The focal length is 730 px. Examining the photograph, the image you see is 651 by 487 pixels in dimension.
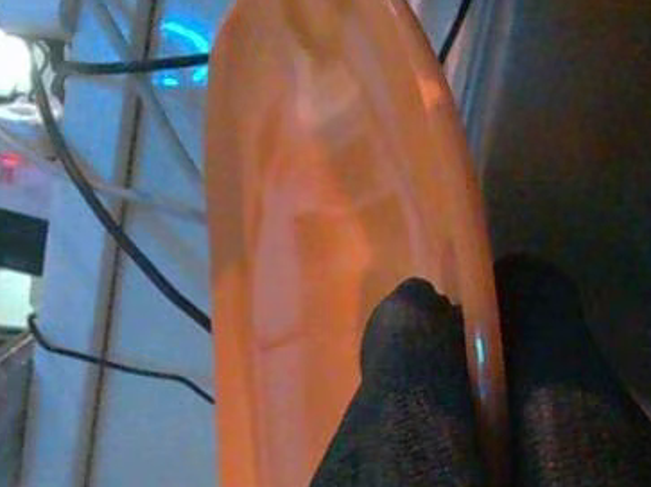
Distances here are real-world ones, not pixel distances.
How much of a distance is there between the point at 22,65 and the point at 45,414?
0.738 feet

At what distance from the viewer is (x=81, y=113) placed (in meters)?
0.459

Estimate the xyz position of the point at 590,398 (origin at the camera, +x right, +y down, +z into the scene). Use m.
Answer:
(0.025, 0.015, 0.064)

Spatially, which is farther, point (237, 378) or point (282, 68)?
point (237, 378)

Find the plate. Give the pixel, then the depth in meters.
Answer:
[320,280], 0.201 meters

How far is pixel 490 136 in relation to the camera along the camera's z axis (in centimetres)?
38.2

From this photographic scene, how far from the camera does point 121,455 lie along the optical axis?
0.509 m

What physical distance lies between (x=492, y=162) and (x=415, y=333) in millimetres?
316

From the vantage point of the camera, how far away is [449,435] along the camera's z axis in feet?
0.207

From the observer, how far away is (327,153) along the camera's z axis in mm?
186

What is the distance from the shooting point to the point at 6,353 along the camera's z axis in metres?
0.469

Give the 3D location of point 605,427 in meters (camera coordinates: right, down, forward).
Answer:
(0.025, 0.017, 0.061)

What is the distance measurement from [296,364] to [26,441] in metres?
0.341

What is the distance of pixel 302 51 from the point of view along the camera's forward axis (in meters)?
0.179

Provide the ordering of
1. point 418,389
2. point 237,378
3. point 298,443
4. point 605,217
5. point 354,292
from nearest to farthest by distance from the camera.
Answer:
point 418,389
point 354,292
point 298,443
point 237,378
point 605,217

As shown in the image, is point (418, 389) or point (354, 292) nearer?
point (418, 389)

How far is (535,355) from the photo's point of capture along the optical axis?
2.79 inches
